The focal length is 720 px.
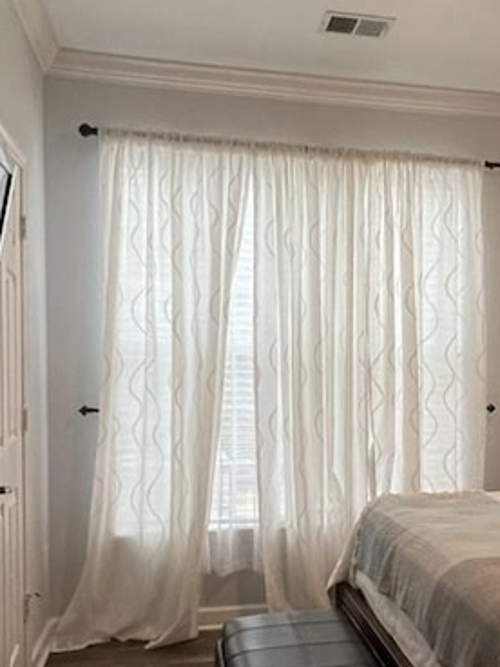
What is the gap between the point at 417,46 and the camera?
3572mm

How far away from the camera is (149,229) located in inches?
151

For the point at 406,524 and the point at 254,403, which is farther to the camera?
the point at 254,403

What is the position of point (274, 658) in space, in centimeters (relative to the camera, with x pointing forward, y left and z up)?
(224, -8, -105)

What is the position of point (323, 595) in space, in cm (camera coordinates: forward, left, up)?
(377, -40, -142)

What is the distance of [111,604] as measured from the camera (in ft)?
12.2

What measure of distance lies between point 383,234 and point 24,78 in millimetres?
1861

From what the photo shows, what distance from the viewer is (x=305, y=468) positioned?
3.81 m

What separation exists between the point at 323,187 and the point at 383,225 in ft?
1.25

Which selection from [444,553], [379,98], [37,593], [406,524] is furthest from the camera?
[379,98]

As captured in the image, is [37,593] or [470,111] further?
[470,111]

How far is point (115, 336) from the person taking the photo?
378 centimetres

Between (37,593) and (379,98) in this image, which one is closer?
(37,593)

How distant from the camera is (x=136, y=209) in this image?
3.86 metres

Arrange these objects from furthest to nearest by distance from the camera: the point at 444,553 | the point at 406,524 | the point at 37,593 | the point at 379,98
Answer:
1. the point at 379,98
2. the point at 37,593
3. the point at 406,524
4. the point at 444,553

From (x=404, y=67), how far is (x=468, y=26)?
0.53 metres

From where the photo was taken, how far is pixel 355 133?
161 inches

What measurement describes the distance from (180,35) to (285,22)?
0.53 m

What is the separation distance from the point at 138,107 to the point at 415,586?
288 centimetres

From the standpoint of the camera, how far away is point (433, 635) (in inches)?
77.6

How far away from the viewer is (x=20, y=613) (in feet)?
9.88

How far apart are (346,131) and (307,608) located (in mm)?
2607

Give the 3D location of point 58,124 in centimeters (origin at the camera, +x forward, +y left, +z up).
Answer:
(393, 93, 103)
